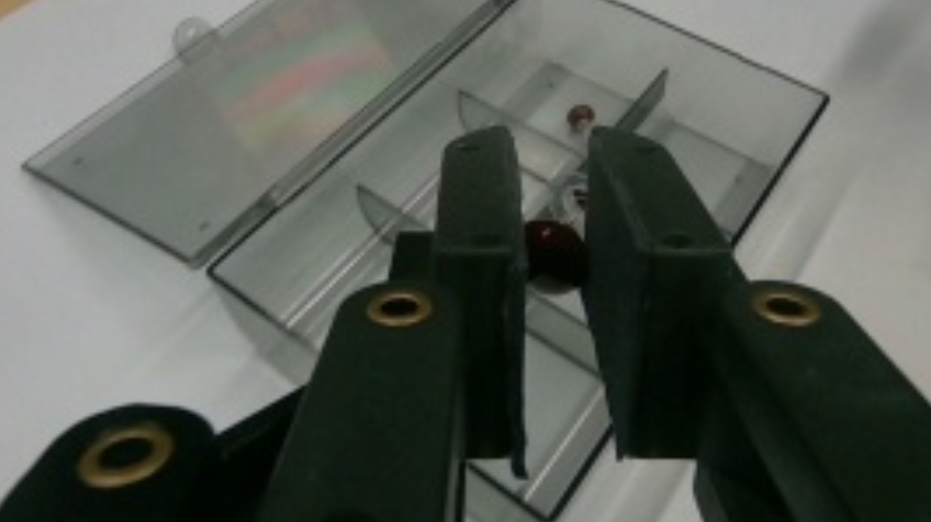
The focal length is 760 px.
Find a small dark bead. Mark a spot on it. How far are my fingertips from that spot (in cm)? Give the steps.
Where the fingertips would meet: at (564, 241), depth ≈ 11.2 cm
Small dark bead: at (554, 243), depth ≈ 11.1 cm
Forward = object depth − fingertip depth = 11.1 − 11.2 = -0.1 cm
Right of the fingertips ≈ -0.1 cm
Down from the fingertips ≈ 0.0 cm
Distance = √(forward² + right² + down²) = √((-0.1)² + (-0.1)² + 0.0²) = 0.1 cm
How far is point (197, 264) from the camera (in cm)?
23.1
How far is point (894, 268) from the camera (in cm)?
28.3
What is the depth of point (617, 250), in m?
0.09
